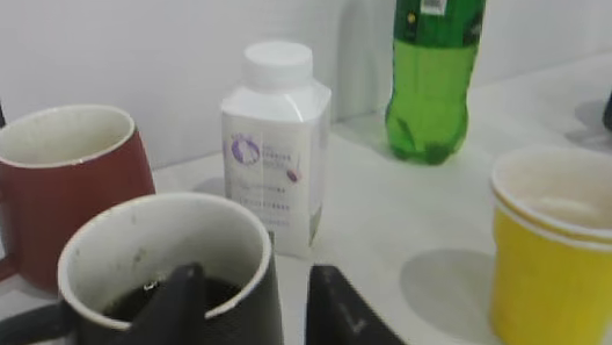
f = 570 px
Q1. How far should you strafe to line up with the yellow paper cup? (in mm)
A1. right 130

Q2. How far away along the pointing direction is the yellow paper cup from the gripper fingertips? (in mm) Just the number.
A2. 111

